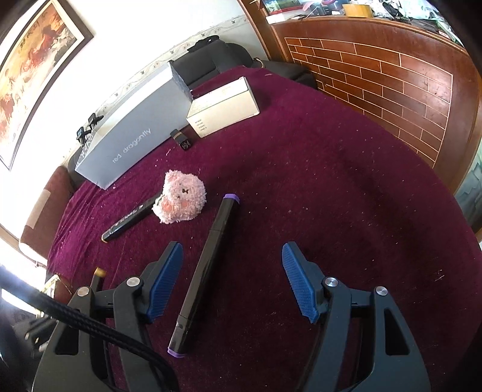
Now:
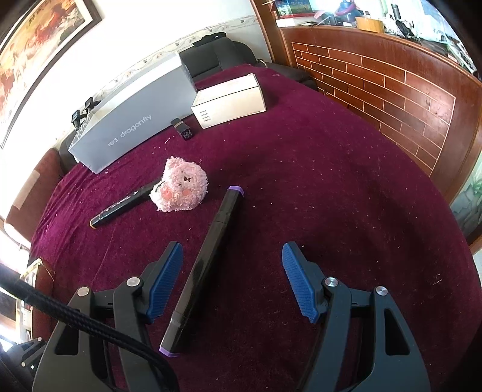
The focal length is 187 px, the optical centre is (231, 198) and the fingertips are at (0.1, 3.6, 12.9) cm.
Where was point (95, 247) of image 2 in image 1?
[108, 260]
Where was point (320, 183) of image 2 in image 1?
[314, 184]
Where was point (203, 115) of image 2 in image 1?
[198, 125]
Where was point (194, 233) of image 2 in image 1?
[195, 241]
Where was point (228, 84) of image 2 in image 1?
[221, 90]
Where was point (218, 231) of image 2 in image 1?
[215, 239]
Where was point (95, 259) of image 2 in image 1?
[109, 272]
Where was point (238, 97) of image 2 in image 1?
[231, 103]
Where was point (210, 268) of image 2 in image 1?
[210, 273]
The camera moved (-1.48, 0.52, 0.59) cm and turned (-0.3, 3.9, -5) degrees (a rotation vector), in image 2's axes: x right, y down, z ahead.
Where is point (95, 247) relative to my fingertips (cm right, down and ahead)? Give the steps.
In image 1: (108, 260)
Lens distortion: too large to triangulate
Depth by eye ≈ 19.8 cm
Right of the camera ≈ -18.7 cm
Down from the camera ≈ 6.7 cm
Offset = (right, down, depth) - fingertips = (-18.7, 6.7, 19.8) - (0.1, 3.6, 12.9) = (-18.8, 3.1, 6.9) cm
Between the fingers? no
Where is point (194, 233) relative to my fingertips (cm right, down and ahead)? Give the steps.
In image 1: (195, 241)
Lens distortion: small
Without the rotation = (195, 241) rotated by (0.3, -3.9, 5) degrees = (178, 237)
Disparity in x = 178 - 194 = -16 px
Pixels from centre = 178 - 231 = -53 px
Depth = (focal length × move right - pixels from centre × move ahead) / disparity = (187 × (-1.48) - (-53) × 0.59) / (-16) = (-276.76 - (-31.27)) / (-16) = -245.49 / (-16) = 15.3 cm
Right of the camera ≈ -3.2 cm
Down from the camera ≈ 2.9 cm
Offset = (right, down, depth) - fingertips = (-3.2, 2.9, 15.3) - (0.1, 3.6, 12.9) = (-3.3, -0.7, 2.4) cm
Between the fingers? no
